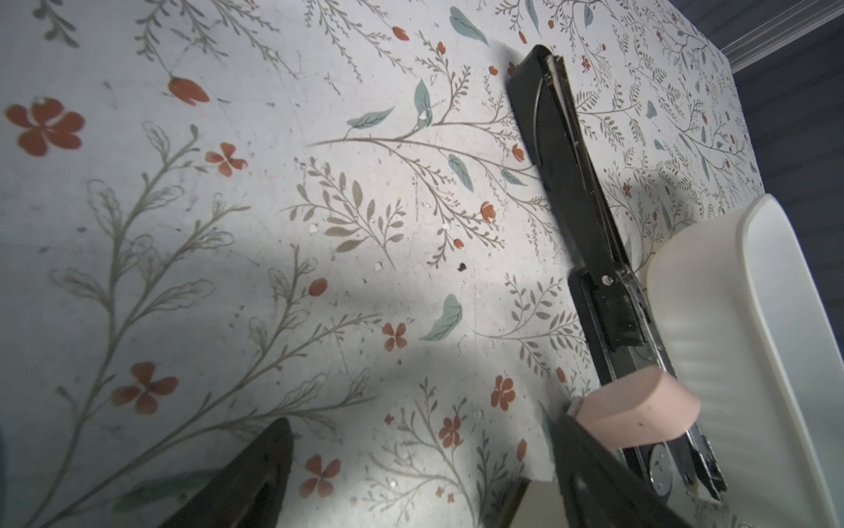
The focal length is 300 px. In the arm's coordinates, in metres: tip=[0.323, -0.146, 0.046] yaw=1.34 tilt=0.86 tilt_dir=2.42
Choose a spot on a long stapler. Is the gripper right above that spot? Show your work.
Long stapler: at (566, 183)
Where the gripper would land: (380, 415)
Gap right in the picture ≈ 0.114 m
Gap up in the picture ≈ 0.120 m
Picture right, in the arm's axes = (cos(yaw), sin(yaw)) = (cos(1.34), sin(1.34)) = (0.229, 0.973)
Picture up, in the arm's axes = (-sin(yaw), cos(yaw)) = (-0.973, 0.229)
Move = gap right · picture right + gap up · picture up = 0.114 · (0.229, 0.973) + 0.120 · (-0.973, 0.229) = (-0.091, 0.138) m
Goal = tip + move = (0.323, -0.146) + (-0.091, 0.138) = (0.232, -0.008) m
Length of the move = √((-0.091)² + 0.138²) = 0.165 m
Lined up (within 0.02 m)? 0.165 ≥ 0.02, so no
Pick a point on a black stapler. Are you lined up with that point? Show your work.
Black stapler: at (555, 151)
Where the gripper would land: (380, 415)
Gap right in the picture ≈ 0.105 m
Gap up in the picture ≈ 0.139 m
Picture right, in the arm's axes = (cos(yaw), sin(yaw)) = (cos(1.34), sin(1.34)) = (0.229, 0.973)
Picture up, in the arm's axes = (-sin(yaw), cos(yaw)) = (-0.973, 0.229)
Move = gap right · picture right + gap up · picture up = 0.105 · (0.229, 0.973) + 0.139 · (-0.973, 0.229) = (-0.111, 0.134) m
Goal = tip + move = (0.323, -0.146) + (-0.111, 0.134) = (0.212, -0.012) m
Length of the move = √((-0.111)² + 0.134²) = 0.174 m
Lined up (within 0.02 m)? 0.174 ≥ 0.02, so no
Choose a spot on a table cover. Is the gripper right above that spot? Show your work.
Table cover: at (229, 283)
Where the gripper would land: (380, 415)
Gap right in the picture ≈ -0.059 m
Gap up in the picture ≈ 0.047 m
Picture right, in the arm's axes = (cos(yaw), sin(yaw)) = (cos(1.34), sin(1.34)) = (0.229, 0.973)
Picture up, in the arm's axes = (-sin(yaw), cos(yaw)) = (-0.973, 0.229)
Move = gap right · picture right + gap up · picture up = -0.059 · (0.229, 0.973) + 0.047 · (-0.973, 0.229) = (-0.059, -0.047) m
Goal = tip + move = (0.323, -0.146) + (-0.059, -0.047) = (0.264, -0.193) m
Length of the move = √((-0.059)² + (-0.047)²) = 0.075 m
Lined up (within 0.02 m)? 0.075 ≥ 0.02, so no
